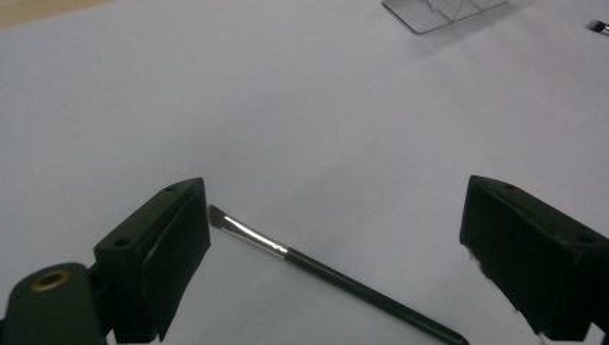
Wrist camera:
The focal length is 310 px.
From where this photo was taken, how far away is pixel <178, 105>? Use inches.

roughly 8.9 inches

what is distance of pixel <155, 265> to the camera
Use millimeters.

roughly 67 millimeters

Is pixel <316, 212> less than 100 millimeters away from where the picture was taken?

no

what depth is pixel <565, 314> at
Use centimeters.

roughly 6.5 centimeters

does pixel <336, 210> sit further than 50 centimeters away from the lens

no

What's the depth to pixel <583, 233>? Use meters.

roughly 0.066 meters

